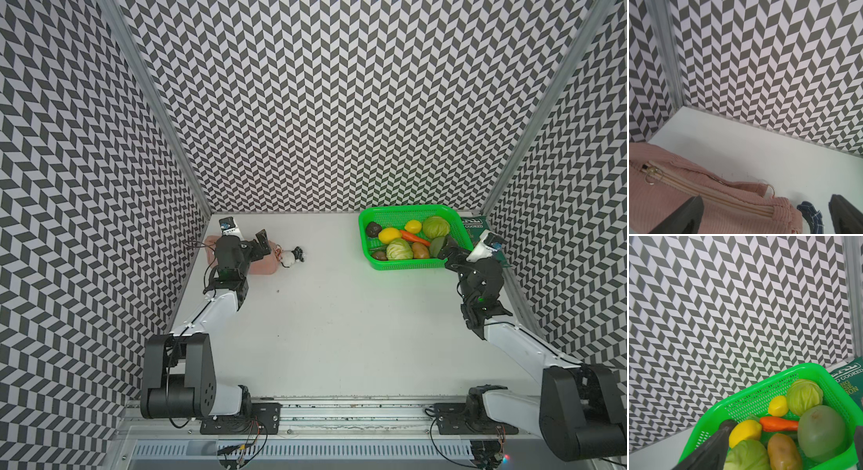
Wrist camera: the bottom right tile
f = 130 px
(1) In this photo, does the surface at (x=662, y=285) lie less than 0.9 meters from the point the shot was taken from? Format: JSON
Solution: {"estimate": true}
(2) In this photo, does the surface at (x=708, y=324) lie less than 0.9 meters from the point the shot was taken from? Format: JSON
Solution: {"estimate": true}
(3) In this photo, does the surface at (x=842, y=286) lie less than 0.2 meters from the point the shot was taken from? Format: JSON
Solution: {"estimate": false}
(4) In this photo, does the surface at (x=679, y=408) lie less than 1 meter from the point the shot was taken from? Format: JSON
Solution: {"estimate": true}
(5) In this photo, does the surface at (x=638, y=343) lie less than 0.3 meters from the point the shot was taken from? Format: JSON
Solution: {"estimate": false}
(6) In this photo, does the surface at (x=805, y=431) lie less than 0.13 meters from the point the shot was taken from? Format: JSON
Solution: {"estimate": false}
